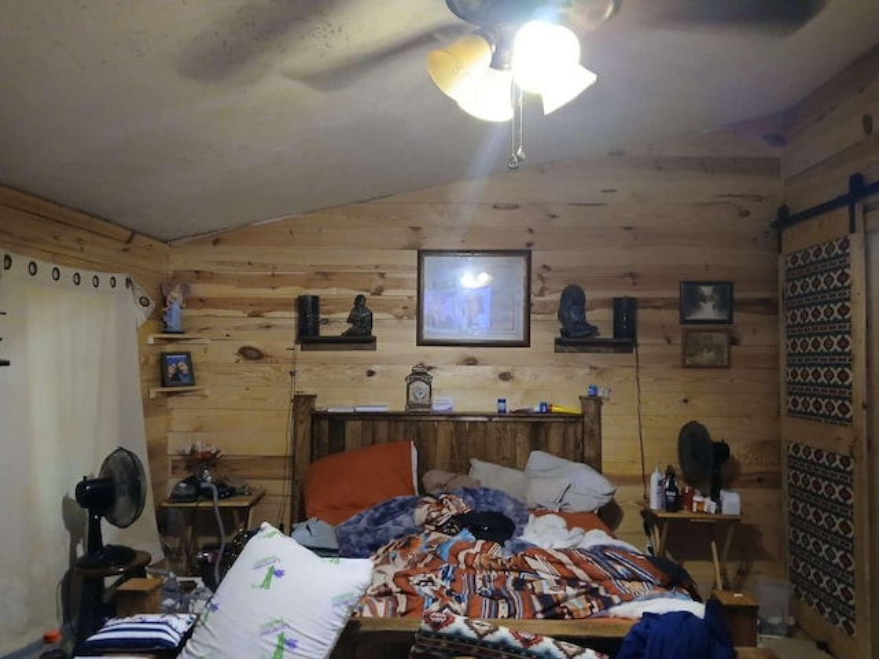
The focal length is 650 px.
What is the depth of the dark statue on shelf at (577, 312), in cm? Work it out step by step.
Edge pixels: (576, 284), (576, 339)
Actual size ≈ 32.3 cm
Size in the image = 339 - 284 = 55 px
Distance = focal length · actual size / size in the image = 650 · 32.3 / 55 = 381.7 cm
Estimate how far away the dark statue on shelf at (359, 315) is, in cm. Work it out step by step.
Edge pixels: (359, 293), (359, 337)
Actual size ≈ 25.5 cm
Size in the image = 337 - 293 = 44 px
Distance = focal length · actual size / size in the image = 650 · 25.5 / 44 = 376.7 cm
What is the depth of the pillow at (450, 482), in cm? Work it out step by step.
Edge pixels: (421, 481), (478, 482)
Actual size ≈ 31.1 cm
Size in the image = √((478 - 421)² + (482 - 481)²) = 57 px
Distance = focal length · actual size / size in the image = 650 · 31.1 / 57 = 354.6 cm
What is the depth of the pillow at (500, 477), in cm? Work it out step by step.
Edge pixels: (468, 472), (525, 487)
Actual size ≈ 32.6 cm
Size in the image = √((525 - 468)² + (487 - 472)²) = 59 px
Distance = focal length · actual size / size in the image = 650 · 32.6 / 59 = 359.2 cm
